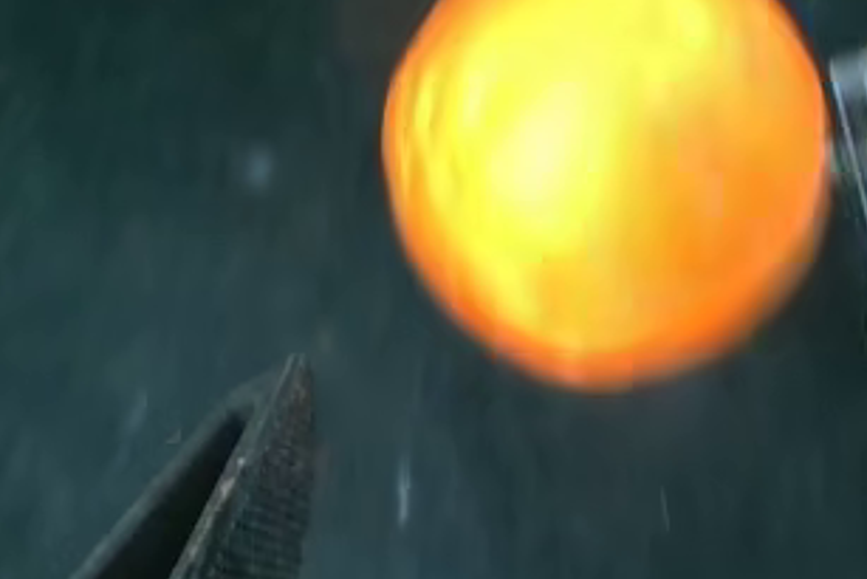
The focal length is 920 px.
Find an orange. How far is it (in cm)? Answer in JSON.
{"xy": [602, 136], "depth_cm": 12.7}
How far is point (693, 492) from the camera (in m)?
0.217
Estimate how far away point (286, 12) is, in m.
0.174
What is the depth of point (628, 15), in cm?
12.6
